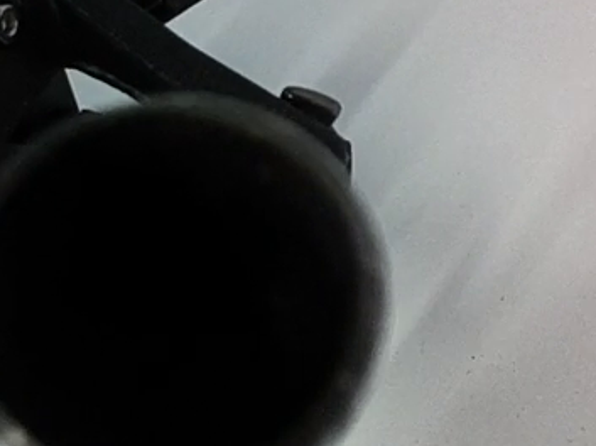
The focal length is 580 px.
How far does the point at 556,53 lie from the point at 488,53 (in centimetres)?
3.9

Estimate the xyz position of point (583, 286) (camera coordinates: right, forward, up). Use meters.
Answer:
(0.121, 0.226, -0.028)

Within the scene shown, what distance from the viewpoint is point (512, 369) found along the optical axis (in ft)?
0.721

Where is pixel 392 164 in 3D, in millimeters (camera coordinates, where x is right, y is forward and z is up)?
(47, 287, 28)

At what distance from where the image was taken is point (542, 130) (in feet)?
0.885

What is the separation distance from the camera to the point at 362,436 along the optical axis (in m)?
0.224

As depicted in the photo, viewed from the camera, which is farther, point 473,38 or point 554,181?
point 473,38

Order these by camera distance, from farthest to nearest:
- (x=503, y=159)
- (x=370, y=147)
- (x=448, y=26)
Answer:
(x=448, y=26), (x=370, y=147), (x=503, y=159)

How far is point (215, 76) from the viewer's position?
9.9 centimetres

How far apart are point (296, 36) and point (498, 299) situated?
21.3 centimetres

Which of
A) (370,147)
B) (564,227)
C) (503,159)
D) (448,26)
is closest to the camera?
(564,227)

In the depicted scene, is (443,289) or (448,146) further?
(448,146)

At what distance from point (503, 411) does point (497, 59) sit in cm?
18.5

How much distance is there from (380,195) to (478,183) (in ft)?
0.157

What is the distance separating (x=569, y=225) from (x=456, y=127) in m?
0.078

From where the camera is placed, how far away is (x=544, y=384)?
0.212 meters

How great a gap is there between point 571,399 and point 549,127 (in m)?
0.132

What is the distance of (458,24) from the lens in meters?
0.322

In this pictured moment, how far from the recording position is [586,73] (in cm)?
27.7

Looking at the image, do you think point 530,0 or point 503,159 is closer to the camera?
point 503,159

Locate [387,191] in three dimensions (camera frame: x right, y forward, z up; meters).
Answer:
(0.043, 0.280, 0.015)

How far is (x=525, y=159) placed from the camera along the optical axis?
265 millimetres

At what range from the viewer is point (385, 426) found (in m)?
0.224
